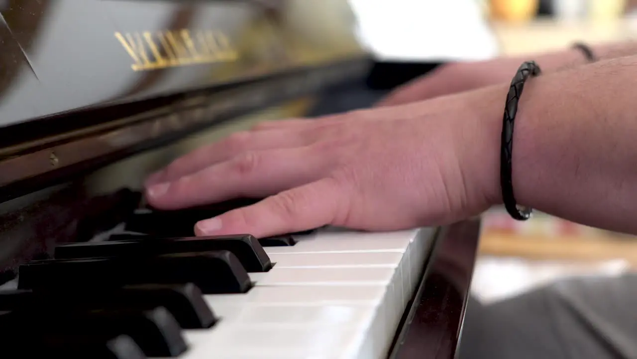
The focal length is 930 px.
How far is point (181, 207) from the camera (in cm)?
38.8
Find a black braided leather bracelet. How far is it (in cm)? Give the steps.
Position in the image: (509, 139)
Edge pixels: (509, 213), (521, 64)
Span in the image = sqrt((521 - 509)^2 + (213 - 64)^2) = 149 px
Physical span: about 6.1 cm
Depth = focal length * physical span / span in the image = 930 * 6.1 / 149 = 38.1 cm
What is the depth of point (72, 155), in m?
0.35
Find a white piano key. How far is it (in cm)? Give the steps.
Position in the image: (350, 242)
Edge pixels: (265, 249), (415, 237)
Span in the image = sqrt((415 - 265)^2 + (249 - 237)^2) = 150 px
Physical span: about 5.8 cm
Depth = focal length * physical span / span in the image = 930 * 5.8 / 150 = 36.0 cm
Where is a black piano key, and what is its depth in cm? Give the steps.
Position in the image: (140, 271)
Edge pixels: (20, 273), (245, 271)
Span in the image = sqrt((245 - 20)^2 + (273 - 271)^2) = 225 px
Physical span: about 7.6 cm
Depth = focal length * physical span / span in the image = 930 * 7.6 / 225 = 31.4 cm
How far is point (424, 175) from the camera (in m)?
0.38
